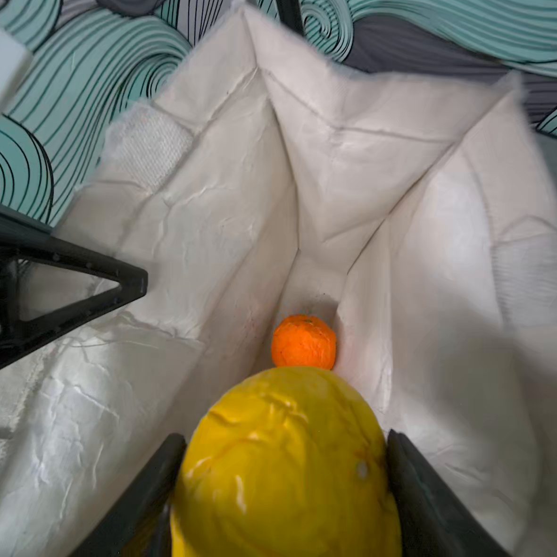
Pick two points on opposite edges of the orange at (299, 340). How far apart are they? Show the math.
Real size ≈ 6.5 cm
Edge pixels: (272, 339), (336, 343)
Size in pixels = sqrt((336 - 272)^2 + (343 - 339)^2) = 64 px
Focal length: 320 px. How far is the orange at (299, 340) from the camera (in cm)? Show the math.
Distance from the camera = focal length * real size / size in pixels = 320 * 6.5 / 64 = 32.5 cm
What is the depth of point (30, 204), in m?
0.459
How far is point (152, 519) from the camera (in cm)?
7.3
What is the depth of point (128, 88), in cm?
47.7
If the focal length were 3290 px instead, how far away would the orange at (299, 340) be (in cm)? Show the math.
Distance from the camera = focal length * real size / size in pixels = 3290 * 6.5 / 64 = 334.1 cm
